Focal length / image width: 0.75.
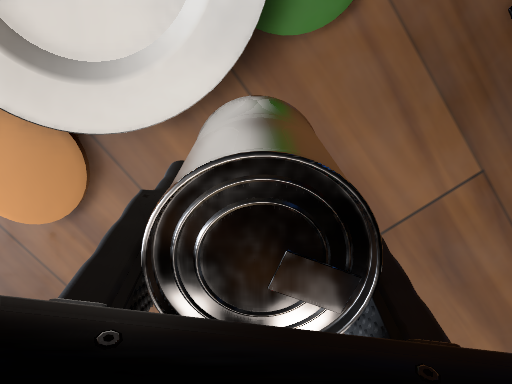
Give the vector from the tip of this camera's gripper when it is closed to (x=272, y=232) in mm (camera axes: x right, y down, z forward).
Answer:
(6, 12, -100)

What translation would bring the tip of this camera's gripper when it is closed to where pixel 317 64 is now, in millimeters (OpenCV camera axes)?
(48, -96, 84)

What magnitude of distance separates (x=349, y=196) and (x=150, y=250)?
57mm

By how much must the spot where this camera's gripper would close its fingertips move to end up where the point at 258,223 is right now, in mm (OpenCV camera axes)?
(2, 9, -101)

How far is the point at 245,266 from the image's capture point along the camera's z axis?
4.43 inches

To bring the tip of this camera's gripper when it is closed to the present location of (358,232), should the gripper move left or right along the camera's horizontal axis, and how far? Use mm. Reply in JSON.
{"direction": "right", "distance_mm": 30}

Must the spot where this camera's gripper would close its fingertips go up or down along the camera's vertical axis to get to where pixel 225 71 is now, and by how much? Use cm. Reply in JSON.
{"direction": "up", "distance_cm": 8.5}

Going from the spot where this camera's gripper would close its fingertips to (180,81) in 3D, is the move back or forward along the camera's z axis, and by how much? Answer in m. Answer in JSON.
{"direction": "forward", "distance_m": 0.070}

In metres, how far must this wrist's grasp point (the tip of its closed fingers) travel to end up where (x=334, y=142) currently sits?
0.131

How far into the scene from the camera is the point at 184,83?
0.279 meters

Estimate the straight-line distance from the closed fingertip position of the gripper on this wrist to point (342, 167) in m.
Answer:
0.138

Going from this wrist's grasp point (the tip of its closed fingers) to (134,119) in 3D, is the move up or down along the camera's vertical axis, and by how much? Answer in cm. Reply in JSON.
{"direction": "up", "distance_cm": 5.4}

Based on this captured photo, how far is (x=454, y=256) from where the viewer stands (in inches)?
14.04

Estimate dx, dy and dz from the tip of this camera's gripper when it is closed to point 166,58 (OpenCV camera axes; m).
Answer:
(-0.062, -0.094, 0.066)

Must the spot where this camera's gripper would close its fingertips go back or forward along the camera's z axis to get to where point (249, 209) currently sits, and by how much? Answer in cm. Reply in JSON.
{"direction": "back", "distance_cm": 10.2}

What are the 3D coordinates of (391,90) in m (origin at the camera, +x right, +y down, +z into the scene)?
(0.105, -0.079, 0.301)

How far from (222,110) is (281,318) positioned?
10.6cm

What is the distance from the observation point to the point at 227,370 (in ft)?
0.216

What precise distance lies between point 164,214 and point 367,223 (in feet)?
0.184

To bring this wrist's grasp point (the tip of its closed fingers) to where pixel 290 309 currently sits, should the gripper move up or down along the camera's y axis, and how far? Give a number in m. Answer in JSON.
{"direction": "down", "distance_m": 0.036}
